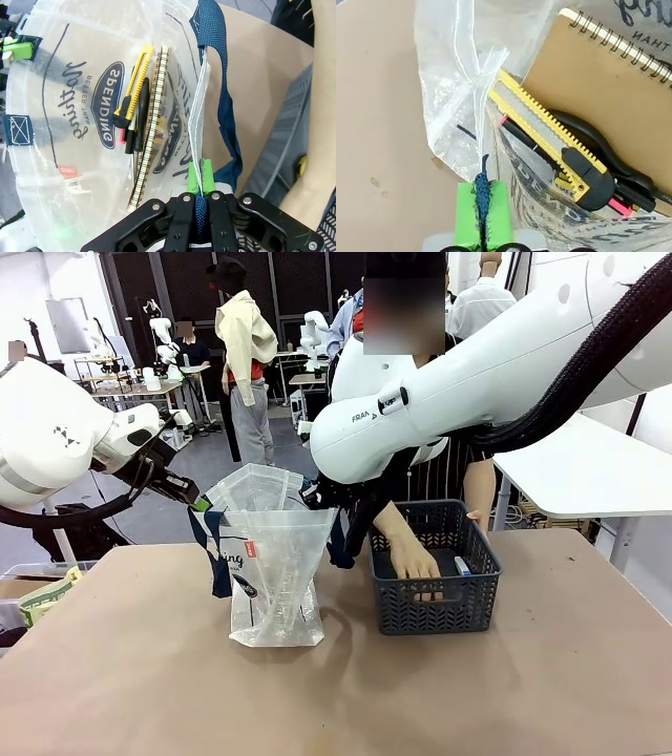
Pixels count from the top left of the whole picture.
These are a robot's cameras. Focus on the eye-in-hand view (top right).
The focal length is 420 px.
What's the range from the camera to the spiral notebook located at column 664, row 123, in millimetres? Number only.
296

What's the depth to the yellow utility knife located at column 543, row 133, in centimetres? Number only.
28.9

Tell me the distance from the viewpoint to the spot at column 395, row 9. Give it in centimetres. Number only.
39.9

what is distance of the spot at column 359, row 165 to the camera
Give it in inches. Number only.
14.4

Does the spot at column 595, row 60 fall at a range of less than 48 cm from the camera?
Yes.

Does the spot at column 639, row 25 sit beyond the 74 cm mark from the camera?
No.

